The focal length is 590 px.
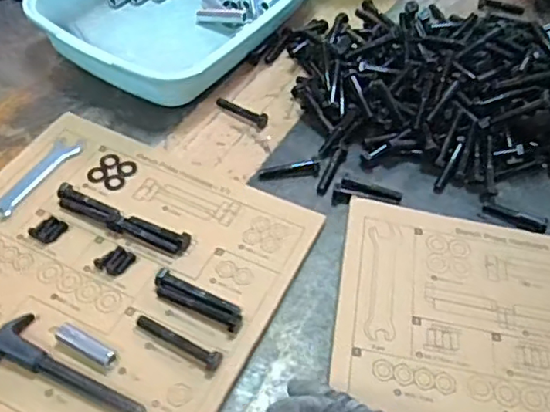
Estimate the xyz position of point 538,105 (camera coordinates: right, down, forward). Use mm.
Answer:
(254, -97, 567)

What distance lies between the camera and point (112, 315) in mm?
474

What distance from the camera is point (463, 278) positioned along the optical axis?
51.3 centimetres

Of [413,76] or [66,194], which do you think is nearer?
[66,194]

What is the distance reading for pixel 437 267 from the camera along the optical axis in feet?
1.70

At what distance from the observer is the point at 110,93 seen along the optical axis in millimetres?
648

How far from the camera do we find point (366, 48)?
652mm

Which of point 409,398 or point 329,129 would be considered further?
point 329,129

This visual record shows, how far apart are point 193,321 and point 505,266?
28.1 cm

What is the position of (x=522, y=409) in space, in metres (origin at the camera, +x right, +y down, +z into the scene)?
(0.187, 0.154, 0.444)

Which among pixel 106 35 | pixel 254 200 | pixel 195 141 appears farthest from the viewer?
pixel 106 35

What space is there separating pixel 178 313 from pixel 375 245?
0.18 meters

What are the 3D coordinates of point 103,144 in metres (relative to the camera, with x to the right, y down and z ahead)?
(-0.174, -0.062, 0.597)

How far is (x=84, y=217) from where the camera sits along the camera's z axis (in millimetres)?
533

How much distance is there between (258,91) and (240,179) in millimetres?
137

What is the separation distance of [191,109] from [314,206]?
0.620 feet

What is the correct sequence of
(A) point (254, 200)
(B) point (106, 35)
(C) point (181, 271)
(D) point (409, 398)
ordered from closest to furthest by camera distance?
1. (D) point (409, 398)
2. (C) point (181, 271)
3. (A) point (254, 200)
4. (B) point (106, 35)

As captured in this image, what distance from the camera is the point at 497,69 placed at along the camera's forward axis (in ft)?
1.99

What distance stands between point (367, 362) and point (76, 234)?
0.27 metres

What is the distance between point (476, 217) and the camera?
58.0 centimetres

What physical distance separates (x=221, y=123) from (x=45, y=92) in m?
0.20

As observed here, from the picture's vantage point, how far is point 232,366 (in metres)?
0.45

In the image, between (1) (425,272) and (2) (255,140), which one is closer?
(1) (425,272)
